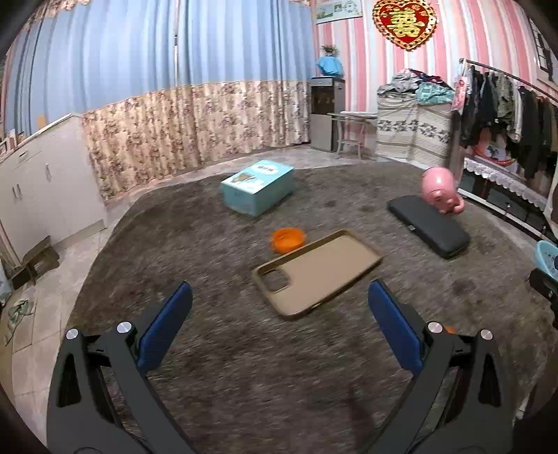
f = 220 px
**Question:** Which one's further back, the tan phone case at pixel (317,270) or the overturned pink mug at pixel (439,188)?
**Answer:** overturned pink mug

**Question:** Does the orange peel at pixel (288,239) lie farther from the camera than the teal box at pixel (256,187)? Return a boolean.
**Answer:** false

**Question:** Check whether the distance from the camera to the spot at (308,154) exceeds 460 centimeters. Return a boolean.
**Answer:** false

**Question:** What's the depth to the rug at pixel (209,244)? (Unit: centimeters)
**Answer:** 27.7

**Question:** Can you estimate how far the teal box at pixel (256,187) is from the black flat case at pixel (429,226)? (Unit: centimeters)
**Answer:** 27.2

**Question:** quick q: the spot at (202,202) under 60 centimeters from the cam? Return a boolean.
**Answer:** true

